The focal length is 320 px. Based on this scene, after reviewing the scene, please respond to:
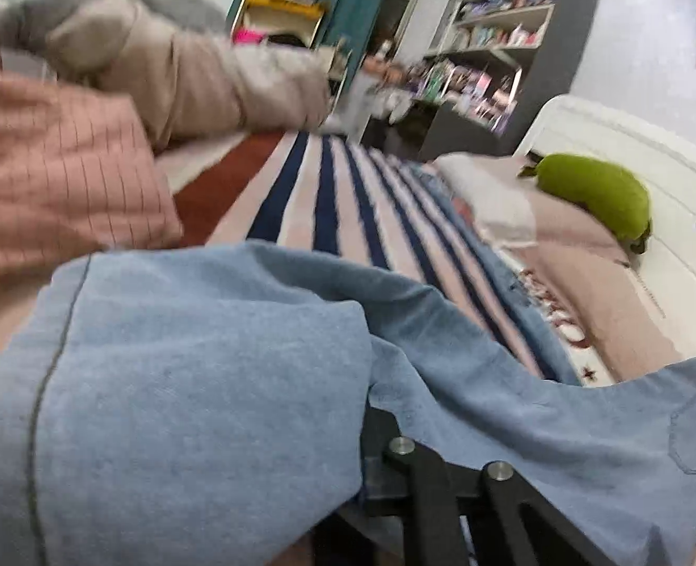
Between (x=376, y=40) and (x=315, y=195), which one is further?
(x=376, y=40)

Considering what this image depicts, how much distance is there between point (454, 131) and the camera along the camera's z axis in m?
1.178

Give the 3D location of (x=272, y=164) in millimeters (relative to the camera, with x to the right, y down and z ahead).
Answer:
(-137, -221, 560)

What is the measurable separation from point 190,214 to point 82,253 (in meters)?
0.147

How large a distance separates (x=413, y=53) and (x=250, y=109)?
2397 mm

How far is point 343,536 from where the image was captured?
0.393ft

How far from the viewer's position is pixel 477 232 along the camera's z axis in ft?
2.075

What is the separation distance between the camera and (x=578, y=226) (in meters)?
0.616

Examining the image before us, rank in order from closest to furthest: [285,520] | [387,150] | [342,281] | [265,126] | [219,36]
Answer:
[285,520]
[342,281]
[219,36]
[265,126]
[387,150]

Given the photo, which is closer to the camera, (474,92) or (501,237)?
(501,237)

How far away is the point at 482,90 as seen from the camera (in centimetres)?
159.2

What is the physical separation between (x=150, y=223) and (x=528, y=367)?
1.303 feet

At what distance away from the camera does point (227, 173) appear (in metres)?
0.448

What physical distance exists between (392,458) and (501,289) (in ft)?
1.491

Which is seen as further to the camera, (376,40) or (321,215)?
(376,40)

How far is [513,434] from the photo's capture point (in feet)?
0.536

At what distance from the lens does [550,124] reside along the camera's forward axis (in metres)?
1.047

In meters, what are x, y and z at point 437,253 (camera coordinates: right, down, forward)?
(0.135, -0.045, 0.472)

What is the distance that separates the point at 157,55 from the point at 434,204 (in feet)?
2.087

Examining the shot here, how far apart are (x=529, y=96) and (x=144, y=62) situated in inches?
57.20

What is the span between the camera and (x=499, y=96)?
1535 millimetres

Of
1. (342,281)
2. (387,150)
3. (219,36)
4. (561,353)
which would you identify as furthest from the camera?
(387,150)

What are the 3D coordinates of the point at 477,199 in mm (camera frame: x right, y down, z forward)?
(308, -198, 703)
